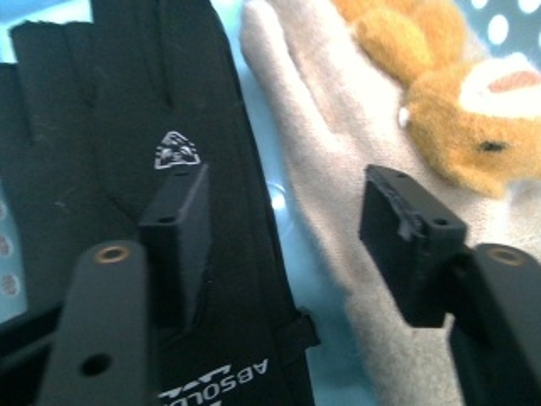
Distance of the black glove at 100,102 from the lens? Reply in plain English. About 0.125 m from the camera.
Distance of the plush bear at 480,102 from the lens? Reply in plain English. About 0.095 m from the camera.
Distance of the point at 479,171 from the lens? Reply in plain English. About 0.096 m from the camera.
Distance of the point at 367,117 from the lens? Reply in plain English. About 0.115 m from the camera.
